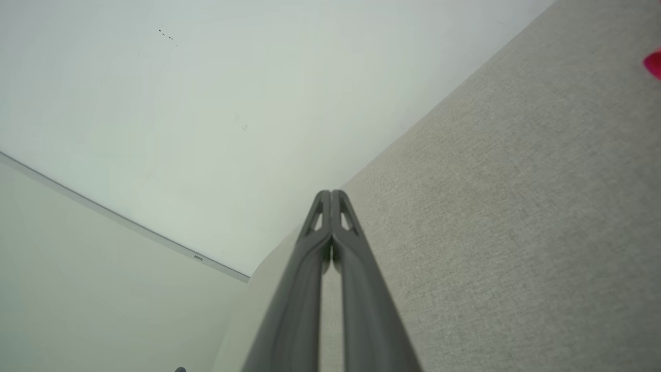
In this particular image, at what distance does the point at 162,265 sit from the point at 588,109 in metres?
1.297

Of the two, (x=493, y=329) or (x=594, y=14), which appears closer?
(x=493, y=329)

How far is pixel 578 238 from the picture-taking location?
0.501ft

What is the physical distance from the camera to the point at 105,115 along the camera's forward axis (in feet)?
2.332

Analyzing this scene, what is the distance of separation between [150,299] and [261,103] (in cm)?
90.2

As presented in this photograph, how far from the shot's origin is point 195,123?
2.243 feet

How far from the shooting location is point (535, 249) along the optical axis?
0.170 meters

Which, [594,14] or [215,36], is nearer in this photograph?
[594,14]

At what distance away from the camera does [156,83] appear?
0.630 m

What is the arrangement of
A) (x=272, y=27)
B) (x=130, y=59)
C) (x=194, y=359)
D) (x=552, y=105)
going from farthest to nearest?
(x=194, y=359) > (x=130, y=59) > (x=272, y=27) > (x=552, y=105)

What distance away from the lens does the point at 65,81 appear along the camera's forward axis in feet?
2.167

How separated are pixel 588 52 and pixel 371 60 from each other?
0.381m

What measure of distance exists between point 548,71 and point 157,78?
2.518 feet

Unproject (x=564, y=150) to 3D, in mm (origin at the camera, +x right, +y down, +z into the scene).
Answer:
(182, -25, 187)

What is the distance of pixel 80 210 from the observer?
947 mm

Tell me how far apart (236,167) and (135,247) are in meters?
0.650

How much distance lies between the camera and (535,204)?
0.606 feet

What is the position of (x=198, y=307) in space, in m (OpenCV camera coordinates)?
(-0.545, 0.522, 1.036)

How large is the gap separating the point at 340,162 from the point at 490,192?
49.6 cm

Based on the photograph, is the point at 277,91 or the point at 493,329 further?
the point at 277,91

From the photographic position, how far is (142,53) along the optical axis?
1.932ft

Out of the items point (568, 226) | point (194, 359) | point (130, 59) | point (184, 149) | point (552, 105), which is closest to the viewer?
point (568, 226)

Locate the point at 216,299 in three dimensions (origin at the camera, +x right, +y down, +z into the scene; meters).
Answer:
(-0.493, 0.512, 1.093)
